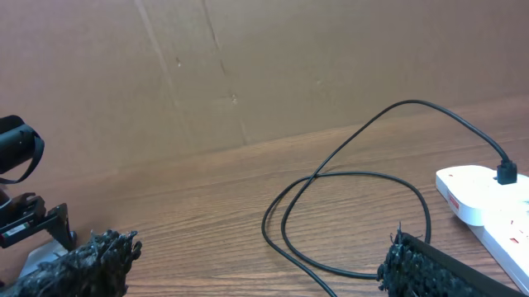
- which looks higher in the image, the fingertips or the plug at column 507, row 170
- The plug at column 507, row 170
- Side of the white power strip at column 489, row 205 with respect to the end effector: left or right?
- Right
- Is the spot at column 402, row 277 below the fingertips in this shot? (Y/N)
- Y
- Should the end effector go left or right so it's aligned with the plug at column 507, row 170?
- Right
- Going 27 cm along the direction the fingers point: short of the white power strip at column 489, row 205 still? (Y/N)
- N
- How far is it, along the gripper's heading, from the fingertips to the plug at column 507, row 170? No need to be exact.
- 15 cm
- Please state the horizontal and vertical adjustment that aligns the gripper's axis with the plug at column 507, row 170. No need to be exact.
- 24 cm right and 5 cm down
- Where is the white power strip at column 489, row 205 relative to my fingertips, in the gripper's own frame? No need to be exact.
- 22 cm right, 9 cm down and 14 cm forward
